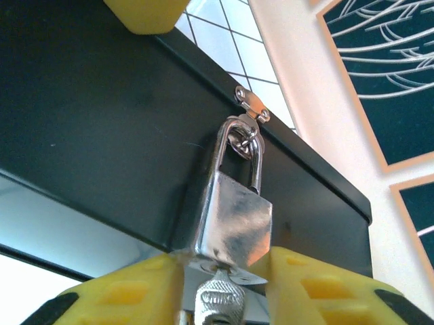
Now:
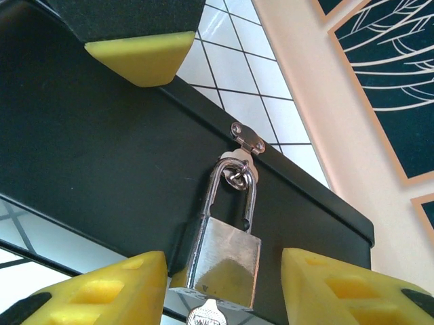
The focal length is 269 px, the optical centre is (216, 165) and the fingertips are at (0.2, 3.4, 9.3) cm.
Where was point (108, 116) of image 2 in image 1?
[96, 62]
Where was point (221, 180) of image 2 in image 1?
[227, 144]
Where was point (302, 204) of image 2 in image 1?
[306, 179]
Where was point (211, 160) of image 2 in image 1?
[213, 124]
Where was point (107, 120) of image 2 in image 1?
[96, 67]
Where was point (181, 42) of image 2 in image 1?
out of view
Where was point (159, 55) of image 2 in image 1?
out of view
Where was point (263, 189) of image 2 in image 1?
[268, 160]
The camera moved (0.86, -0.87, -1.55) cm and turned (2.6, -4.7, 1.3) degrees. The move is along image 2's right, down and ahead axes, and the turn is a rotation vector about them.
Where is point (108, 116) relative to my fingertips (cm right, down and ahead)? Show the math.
Match in image 1: (96, 62)
Lens distortion: small
With the camera's turn undone = (96, 62) rotated by (-2.6, 4.7, -1.3) degrees = (121, 81)
Shift in y = 81 - 116 = -35 px
Pixels from centre = 81 - 165 = -84 px
Depth = (focal length * move down - pixels from centre * move ahead) / shift = (269 * (-0.87) - (-84) * (-1.55)) / (-35) = (-234.03 - 130.2) / (-35) = -364.23 / (-35) = 10.4 cm
Right of the camera = (x - centre x) * depth / focal length = (108 - 216) * 10.4 / 269 = -4.2 cm
Down from the camera = (y - centre y) * depth / focal length = (116 - 165) * 10.4 / 269 = -1.9 cm
From the fingertips = (right, down, depth) - fingertips = (-4.2, -1.9, 10.4) - (0.2, 3.4, 9.3) = (-4.4, -5.3, 1.1) cm
Is that point where the fingertips would close? no
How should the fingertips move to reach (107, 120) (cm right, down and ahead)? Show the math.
Match in image 1: (96, 67)
Lens distortion: small
With the camera's turn undone = (96, 67) rotated by (-2.6, 4.7, -1.3) degrees = (121, 86)
Shift in y = 86 - 120 = -34 px
Pixels from centre = 86 - 165 = -79 px
Depth = (focal length * move down - pixels from centre * move ahead) / shift = (269 * (-0.87) - (-79) * (-1.55)) / (-34) = (-234.03 - 122.45) / (-34) = -356.48 / (-34) = 10.5 cm
Right of the camera = (x - centre x) * depth / focal length = (107 - 216) * 10.5 / 269 = -4.3 cm
Down from the camera = (y - centre y) * depth / focal length = (120 - 165) * 10.5 / 269 = -1.8 cm
From the fingertips = (right, down, depth) - fingertips = (-4.3, -1.8, 10.5) - (0.2, 3.4, 9.3) = (-4.5, -5.2, 1.2) cm
Is that point where the fingertips would close? no
